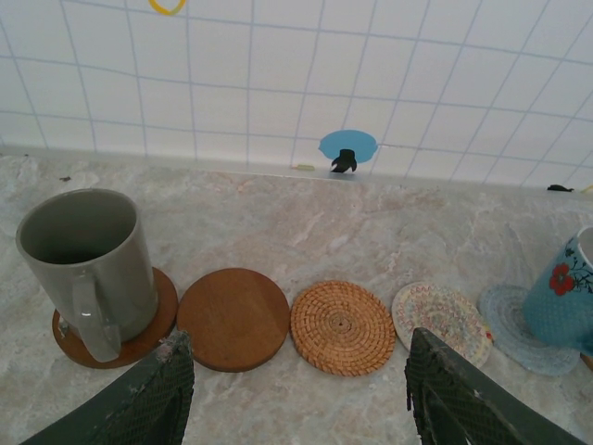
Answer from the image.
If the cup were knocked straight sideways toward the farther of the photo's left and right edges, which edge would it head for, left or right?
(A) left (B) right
(A)
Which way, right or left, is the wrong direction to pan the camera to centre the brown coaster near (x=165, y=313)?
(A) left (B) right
(B)
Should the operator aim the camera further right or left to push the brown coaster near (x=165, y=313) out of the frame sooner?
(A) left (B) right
(B)
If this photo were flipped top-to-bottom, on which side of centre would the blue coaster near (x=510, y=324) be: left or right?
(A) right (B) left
(A)
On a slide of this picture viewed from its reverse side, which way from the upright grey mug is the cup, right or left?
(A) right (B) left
(B)
